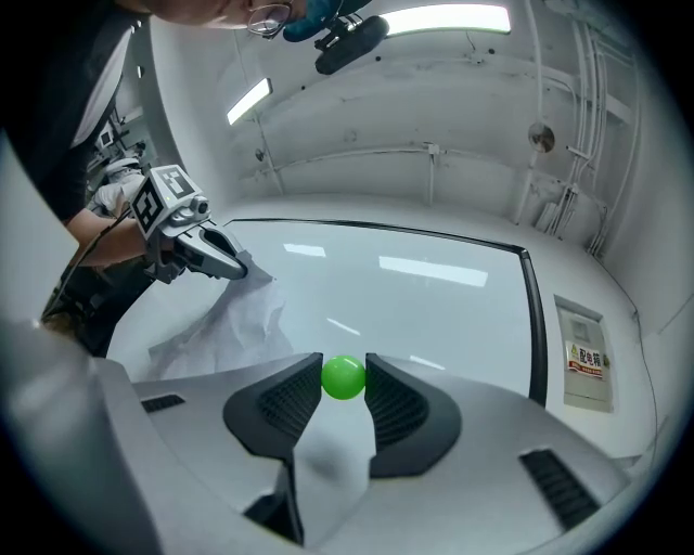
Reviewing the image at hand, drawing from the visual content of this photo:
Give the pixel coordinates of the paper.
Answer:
[234,326]

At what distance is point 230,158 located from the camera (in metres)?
2.289

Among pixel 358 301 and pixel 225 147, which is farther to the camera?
pixel 225 147

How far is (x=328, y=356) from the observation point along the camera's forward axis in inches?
6.38

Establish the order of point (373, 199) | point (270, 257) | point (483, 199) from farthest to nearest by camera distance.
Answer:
point (373, 199), point (483, 199), point (270, 257)

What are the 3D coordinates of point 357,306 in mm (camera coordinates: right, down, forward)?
(14, 38, 202)

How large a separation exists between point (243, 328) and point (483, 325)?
0.984ft

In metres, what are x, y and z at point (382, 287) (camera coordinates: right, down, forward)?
(0.048, 0.015, 0.213)

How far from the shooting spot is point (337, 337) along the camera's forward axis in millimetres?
177

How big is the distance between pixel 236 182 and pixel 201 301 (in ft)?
11.584

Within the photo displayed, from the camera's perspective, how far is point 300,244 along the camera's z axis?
35.2 cm

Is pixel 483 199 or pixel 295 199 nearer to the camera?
pixel 483 199

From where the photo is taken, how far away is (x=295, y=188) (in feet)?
7.063

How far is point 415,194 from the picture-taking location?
1441mm

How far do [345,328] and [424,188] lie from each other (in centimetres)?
164.3

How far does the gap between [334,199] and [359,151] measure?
2.053 ft

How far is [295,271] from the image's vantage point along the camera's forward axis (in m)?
0.287

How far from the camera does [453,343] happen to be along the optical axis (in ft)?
0.455
